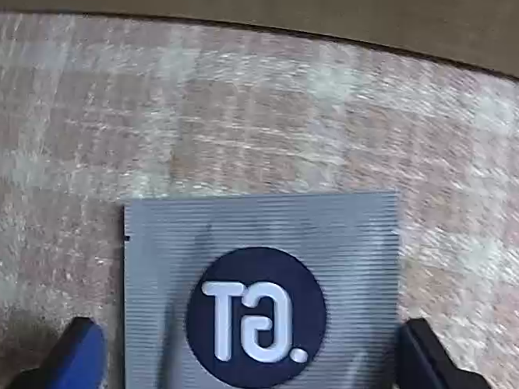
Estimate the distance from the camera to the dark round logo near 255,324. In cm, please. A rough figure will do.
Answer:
About 13 centimetres.
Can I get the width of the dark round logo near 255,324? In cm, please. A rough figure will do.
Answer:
About 4 centimetres.
